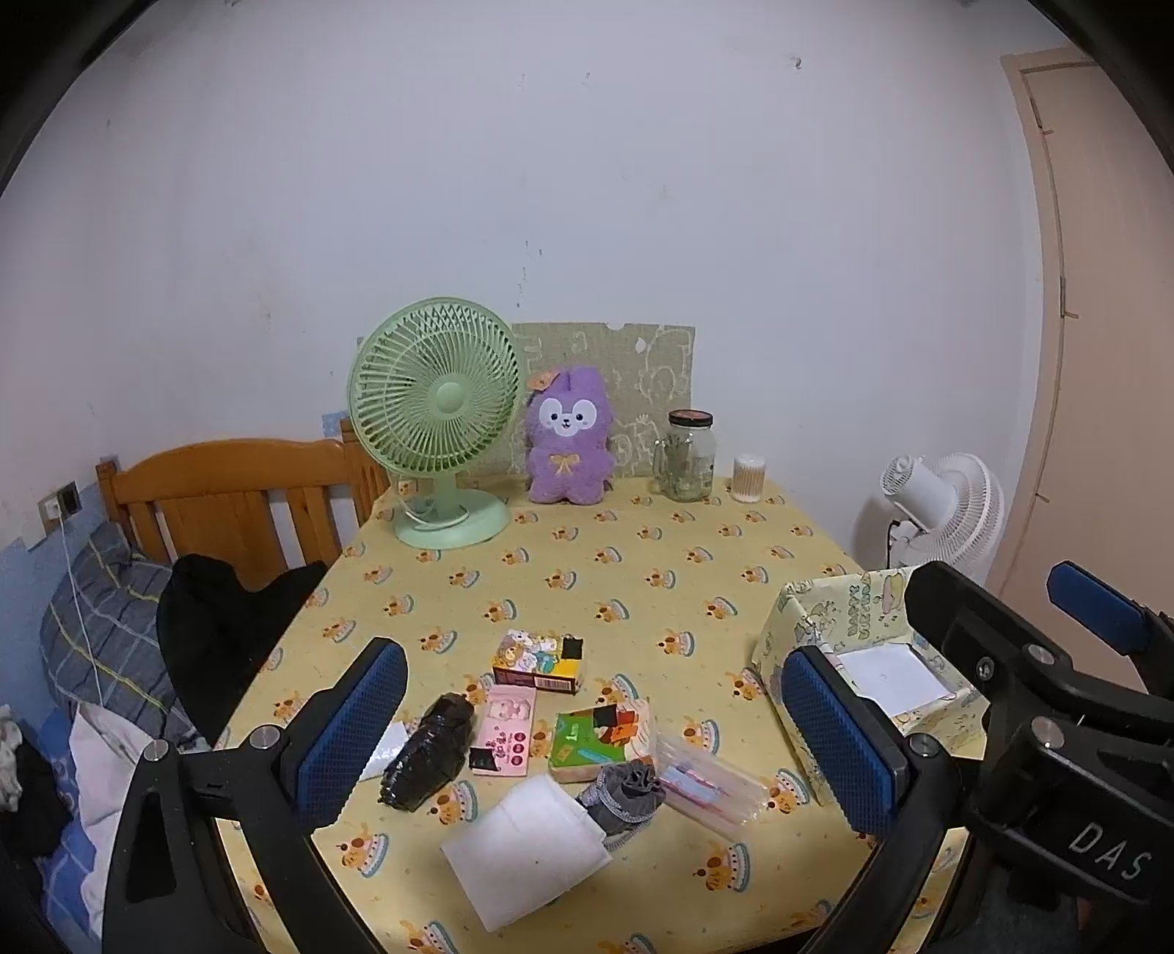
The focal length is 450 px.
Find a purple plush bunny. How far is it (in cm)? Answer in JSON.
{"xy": [569, 419], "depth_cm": 69.7}
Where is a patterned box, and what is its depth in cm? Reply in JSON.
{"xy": [837, 614], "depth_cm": 34.9}
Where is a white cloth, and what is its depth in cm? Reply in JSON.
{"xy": [540, 842], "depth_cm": 20.4}
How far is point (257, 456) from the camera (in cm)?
71.9
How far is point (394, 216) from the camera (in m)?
0.60
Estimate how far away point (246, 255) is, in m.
0.57
